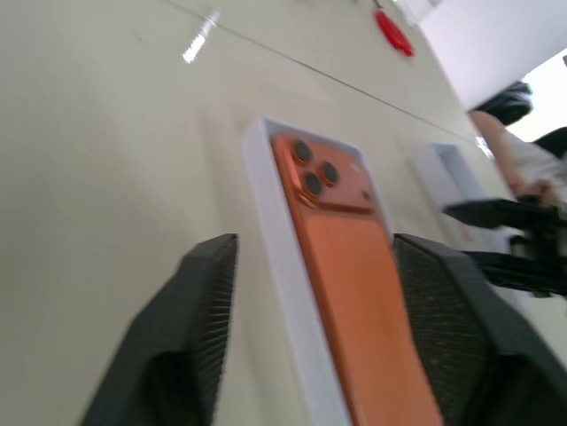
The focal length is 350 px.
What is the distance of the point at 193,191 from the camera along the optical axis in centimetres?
15.8

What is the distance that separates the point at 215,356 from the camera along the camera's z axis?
0.238ft

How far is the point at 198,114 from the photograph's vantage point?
0.595 ft

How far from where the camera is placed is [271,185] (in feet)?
0.562

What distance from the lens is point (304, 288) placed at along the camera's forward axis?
0.496 feet

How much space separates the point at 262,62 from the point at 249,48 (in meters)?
0.013

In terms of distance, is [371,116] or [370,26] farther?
[370,26]

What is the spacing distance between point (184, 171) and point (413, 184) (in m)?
0.248

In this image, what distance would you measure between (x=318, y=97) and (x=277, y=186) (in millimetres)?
144

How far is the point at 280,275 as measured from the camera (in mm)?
164

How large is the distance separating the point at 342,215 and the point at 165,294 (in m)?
0.134

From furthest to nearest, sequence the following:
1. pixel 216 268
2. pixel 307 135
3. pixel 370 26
pixel 370 26 → pixel 307 135 → pixel 216 268

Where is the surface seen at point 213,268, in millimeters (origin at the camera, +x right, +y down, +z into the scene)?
(-16, 12, 77)

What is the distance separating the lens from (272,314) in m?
0.155

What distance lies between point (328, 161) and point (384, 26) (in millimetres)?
418

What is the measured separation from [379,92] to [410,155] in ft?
0.269

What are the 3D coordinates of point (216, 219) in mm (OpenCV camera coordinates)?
(-31, 2, 160)

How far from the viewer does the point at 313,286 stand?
0.158 m

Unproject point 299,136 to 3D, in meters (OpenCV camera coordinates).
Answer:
(0.009, -0.045, 0.199)

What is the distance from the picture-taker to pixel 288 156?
0.180 meters

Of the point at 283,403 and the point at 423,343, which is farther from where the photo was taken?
the point at 283,403

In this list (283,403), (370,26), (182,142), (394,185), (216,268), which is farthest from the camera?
(370,26)

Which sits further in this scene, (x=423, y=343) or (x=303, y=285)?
(x=303, y=285)
